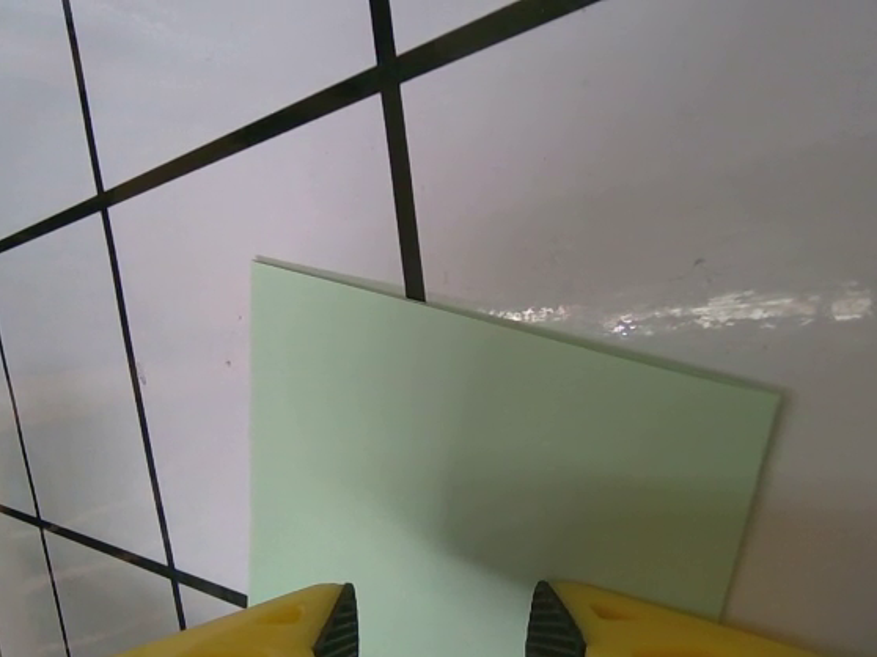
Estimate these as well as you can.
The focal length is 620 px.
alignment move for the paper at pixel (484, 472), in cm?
right 0.5 / up 1.8
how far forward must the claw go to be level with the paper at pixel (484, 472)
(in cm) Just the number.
1.1
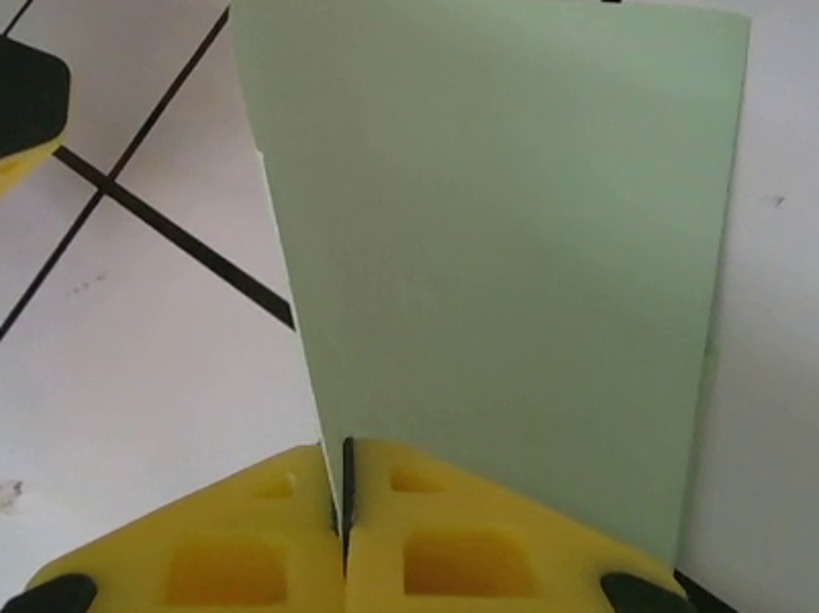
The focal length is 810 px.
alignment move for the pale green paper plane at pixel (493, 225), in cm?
right 2.7 / up 0.3
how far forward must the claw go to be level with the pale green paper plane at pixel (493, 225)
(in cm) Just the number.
5.9
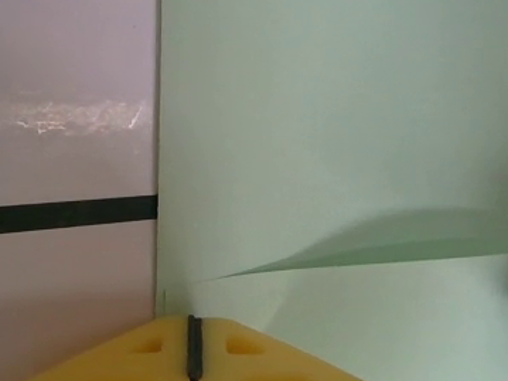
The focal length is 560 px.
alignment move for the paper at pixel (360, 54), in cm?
right 3.2 / up 3.9
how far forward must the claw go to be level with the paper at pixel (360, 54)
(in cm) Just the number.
3.7
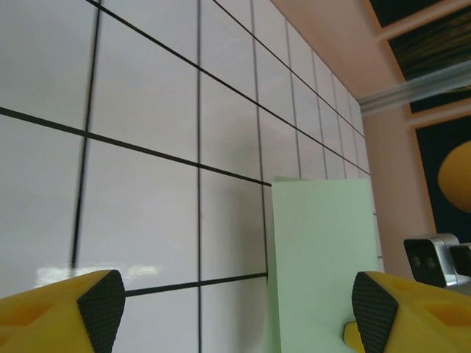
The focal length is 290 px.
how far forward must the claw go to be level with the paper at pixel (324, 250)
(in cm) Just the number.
11.3
